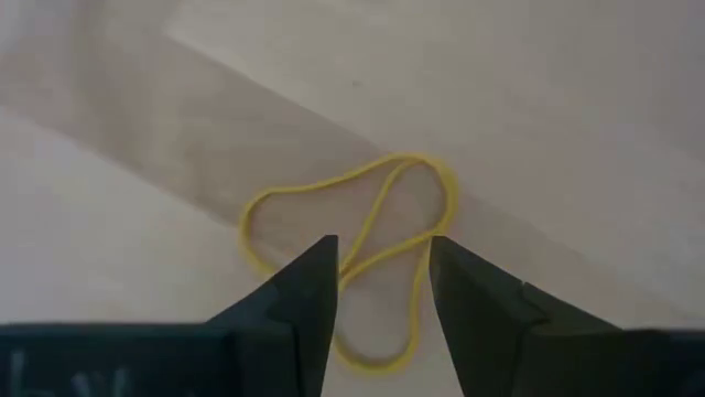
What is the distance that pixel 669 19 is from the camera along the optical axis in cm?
11.4

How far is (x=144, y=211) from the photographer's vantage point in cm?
12.5

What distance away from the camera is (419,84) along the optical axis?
0.118 metres

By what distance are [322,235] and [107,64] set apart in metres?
0.095

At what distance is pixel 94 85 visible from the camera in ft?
0.402

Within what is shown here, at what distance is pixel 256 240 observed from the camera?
0.124 m

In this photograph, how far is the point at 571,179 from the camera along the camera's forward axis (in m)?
0.118

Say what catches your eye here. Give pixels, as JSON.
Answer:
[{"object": "twisted yellow rubber band", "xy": [419, 162]}]

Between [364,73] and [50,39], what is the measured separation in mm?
109

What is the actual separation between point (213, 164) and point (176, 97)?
1.03 inches

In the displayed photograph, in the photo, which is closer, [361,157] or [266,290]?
[266,290]

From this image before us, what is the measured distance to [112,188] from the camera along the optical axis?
0.125 metres

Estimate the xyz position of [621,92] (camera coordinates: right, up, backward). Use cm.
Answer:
(8.8, 3.5, -11.6)

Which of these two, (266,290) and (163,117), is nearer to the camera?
(266,290)

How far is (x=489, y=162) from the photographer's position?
0.390 ft

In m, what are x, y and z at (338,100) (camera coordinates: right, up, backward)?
(-0.004, 0.032, -0.120)

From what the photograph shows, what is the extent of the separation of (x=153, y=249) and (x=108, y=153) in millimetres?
37

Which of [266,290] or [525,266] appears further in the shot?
[525,266]
